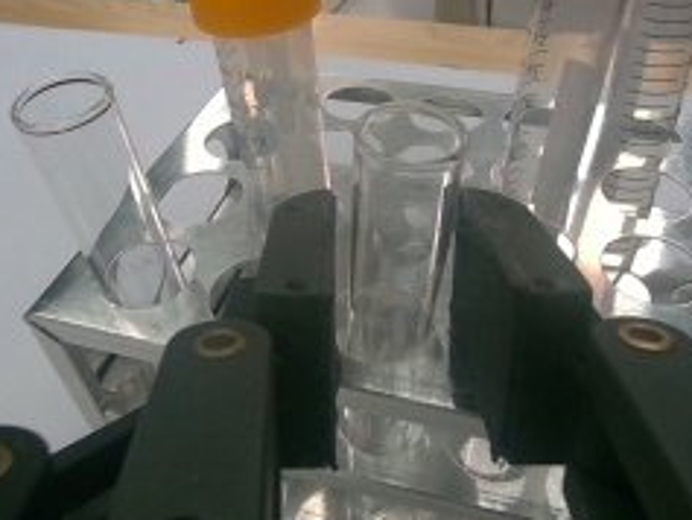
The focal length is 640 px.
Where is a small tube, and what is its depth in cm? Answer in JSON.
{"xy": [65, 112], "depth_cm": 10.1}
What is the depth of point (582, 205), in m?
0.133
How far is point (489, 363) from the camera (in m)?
0.083
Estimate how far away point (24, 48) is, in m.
0.369
